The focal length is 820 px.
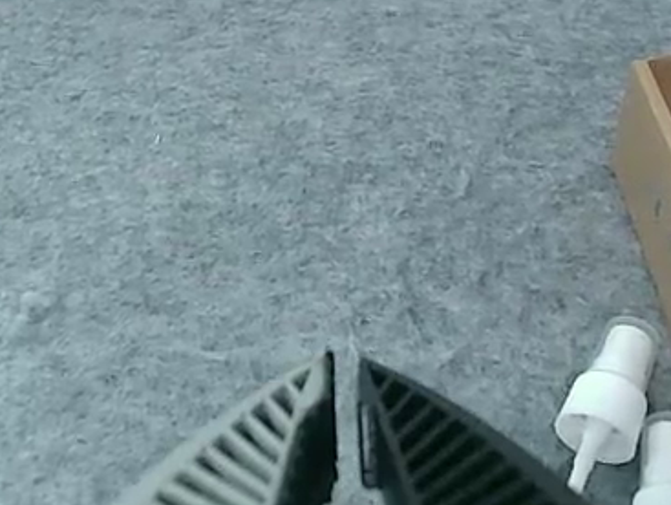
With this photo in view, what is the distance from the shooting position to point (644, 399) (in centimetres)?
22.5

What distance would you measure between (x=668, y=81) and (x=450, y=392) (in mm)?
129

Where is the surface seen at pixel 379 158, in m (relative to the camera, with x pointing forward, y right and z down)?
(0.318, 0.017, -0.036)

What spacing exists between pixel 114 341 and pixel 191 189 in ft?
0.22

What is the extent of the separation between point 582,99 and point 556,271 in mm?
91

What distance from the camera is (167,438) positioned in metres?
0.25

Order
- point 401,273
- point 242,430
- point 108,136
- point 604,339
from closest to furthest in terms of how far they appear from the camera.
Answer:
point 242,430
point 604,339
point 401,273
point 108,136

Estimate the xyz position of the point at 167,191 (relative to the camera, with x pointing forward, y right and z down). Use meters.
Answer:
(0.316, -0.062, -0.023)

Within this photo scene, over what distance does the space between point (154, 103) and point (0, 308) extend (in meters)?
0.11

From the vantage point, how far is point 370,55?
1.175 ft

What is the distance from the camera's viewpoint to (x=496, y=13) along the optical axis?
37.1 cm

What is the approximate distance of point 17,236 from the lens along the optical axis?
1.011 feet

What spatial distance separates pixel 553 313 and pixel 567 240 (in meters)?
0.03

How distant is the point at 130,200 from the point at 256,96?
0.07 metres

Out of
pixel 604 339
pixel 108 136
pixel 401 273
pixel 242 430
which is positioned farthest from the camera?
pixel 108 136

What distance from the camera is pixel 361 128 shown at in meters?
0.33

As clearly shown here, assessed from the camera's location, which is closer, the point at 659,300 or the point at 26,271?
the point at 659,300

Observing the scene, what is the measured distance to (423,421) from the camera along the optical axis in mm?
110

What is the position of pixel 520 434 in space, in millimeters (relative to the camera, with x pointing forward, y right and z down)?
(239, 54, 53)

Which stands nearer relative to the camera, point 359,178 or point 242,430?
point 242,430

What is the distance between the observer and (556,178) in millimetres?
302

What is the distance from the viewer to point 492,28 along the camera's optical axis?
364 mm

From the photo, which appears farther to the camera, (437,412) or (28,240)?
(28,240)
